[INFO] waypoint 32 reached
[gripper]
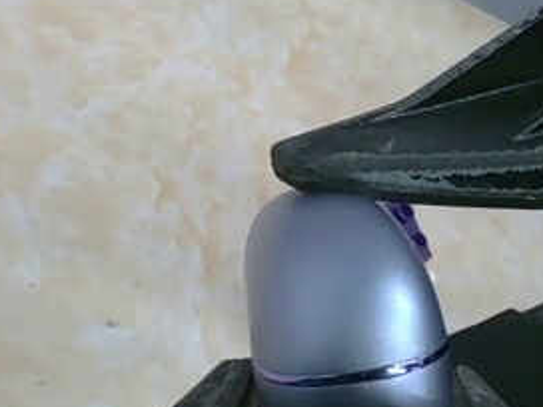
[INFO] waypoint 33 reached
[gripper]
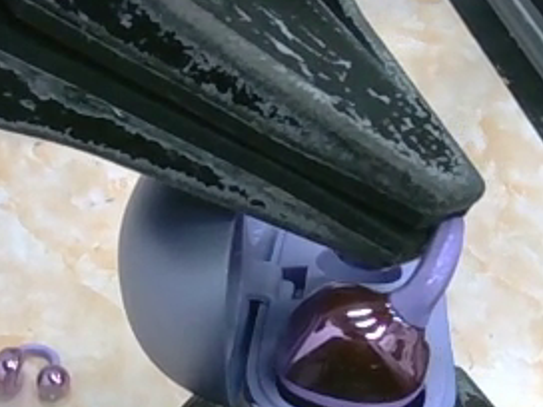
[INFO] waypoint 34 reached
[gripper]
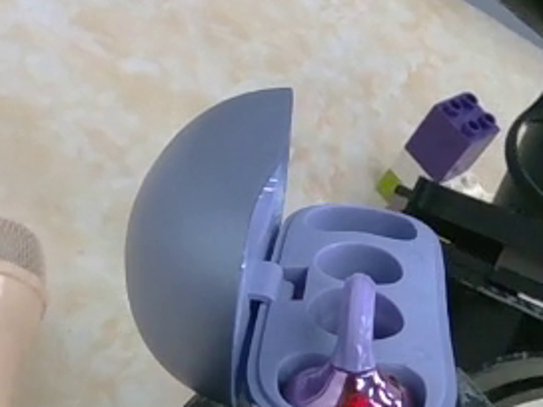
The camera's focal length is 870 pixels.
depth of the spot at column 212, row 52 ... 57 cm.
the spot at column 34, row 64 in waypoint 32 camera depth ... 47 cm.
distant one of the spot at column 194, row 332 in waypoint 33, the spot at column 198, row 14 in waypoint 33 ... The spot at column 194, row 332 in waypoint 33.
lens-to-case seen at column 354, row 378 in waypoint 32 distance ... 11 cm.
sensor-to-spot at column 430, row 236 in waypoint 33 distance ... 10 cm.
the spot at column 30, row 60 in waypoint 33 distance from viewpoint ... 9 cm.
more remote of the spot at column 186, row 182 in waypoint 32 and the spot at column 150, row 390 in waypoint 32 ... The spot at column 186, row 182 in waypoint 32.
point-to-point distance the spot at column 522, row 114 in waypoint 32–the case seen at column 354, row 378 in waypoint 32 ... 6 cm.
